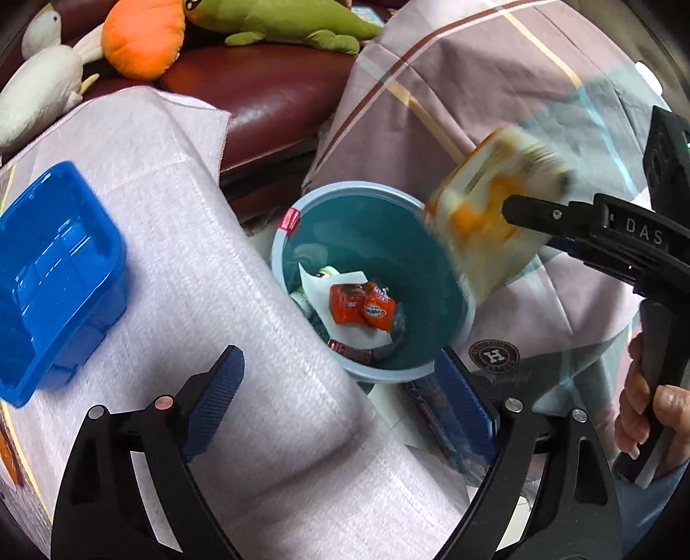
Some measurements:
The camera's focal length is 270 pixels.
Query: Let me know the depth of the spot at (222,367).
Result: ~3.6 in
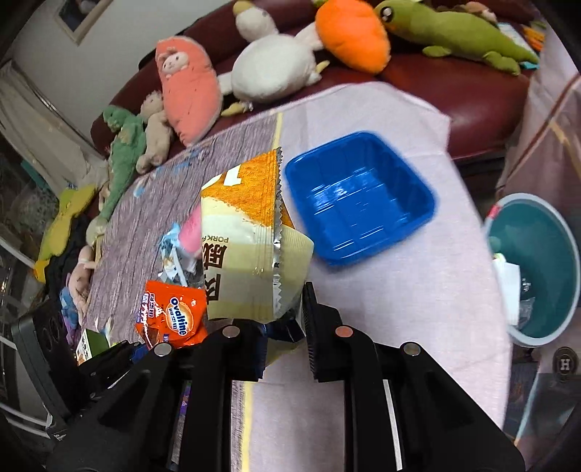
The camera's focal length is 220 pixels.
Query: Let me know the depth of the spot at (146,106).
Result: ~30.0 in
